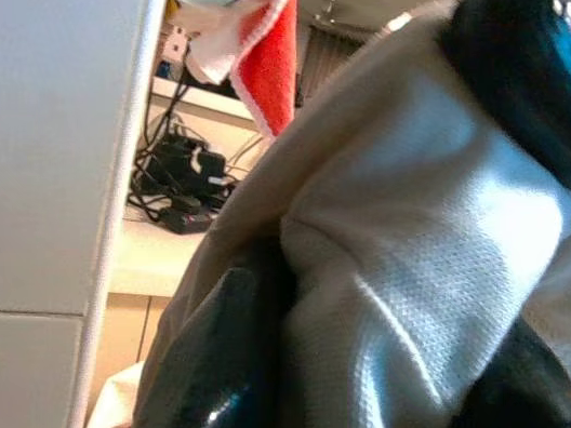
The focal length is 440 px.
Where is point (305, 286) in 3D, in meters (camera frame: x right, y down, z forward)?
(0.003, 0.012, 0.070)

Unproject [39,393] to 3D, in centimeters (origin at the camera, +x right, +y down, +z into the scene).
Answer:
(-15.4, 11.3, 28.3)

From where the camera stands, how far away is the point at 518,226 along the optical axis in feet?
0.195

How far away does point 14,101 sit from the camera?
231mm

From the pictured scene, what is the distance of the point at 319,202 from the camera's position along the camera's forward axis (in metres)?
0.074

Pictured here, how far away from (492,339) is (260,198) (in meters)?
0.050

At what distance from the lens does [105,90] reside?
0.810 ft

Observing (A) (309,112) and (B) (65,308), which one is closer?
(A) (309,112)

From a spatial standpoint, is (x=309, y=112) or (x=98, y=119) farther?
(x=98, y=119)

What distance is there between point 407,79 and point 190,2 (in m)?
0.319

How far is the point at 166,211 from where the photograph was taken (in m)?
0.800

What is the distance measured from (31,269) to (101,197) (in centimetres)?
5.6

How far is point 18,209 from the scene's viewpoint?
246mm

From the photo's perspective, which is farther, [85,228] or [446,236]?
[85,228]

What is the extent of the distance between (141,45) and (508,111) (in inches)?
9.21

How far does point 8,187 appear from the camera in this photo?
0.241 m

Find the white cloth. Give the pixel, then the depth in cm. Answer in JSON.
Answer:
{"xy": [423, 257], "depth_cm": 5.7}

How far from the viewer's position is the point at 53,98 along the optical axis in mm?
238
